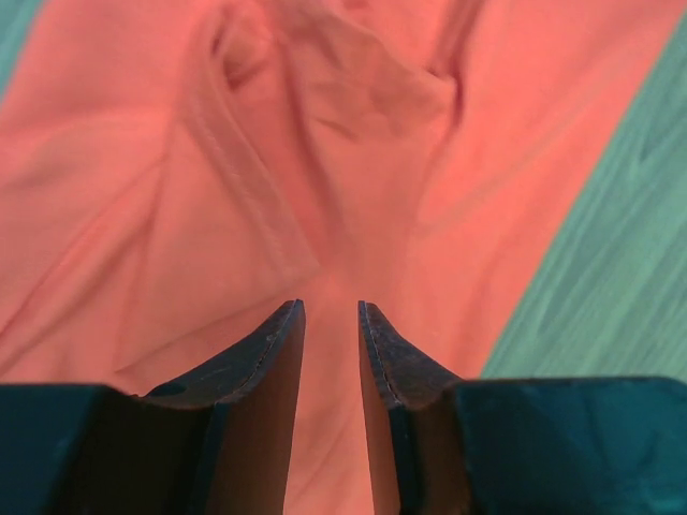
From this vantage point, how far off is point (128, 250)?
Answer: Approximately 6.3 inches.
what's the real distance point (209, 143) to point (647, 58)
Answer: Approximately 7.9 inches.
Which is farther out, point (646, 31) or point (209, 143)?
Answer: Point (646, 31).
